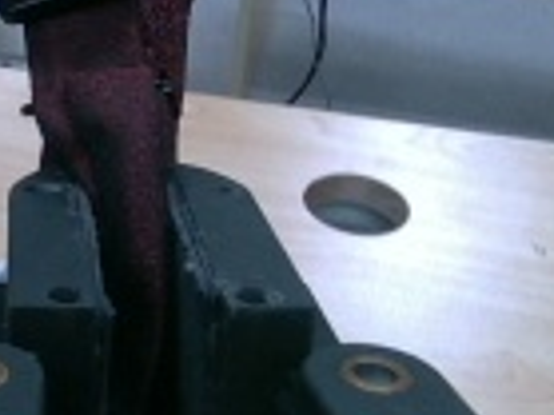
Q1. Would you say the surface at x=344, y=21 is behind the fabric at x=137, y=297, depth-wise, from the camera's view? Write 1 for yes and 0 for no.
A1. 1

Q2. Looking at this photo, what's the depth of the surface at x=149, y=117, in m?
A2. 0.096 m.

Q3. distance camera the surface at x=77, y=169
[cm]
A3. 9.6 cm.

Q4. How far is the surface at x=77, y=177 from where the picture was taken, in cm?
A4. 9.6 cm.

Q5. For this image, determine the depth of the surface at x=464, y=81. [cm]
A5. 192.9 cm.

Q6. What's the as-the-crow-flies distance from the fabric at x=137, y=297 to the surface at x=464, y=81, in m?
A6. 1.894 m.

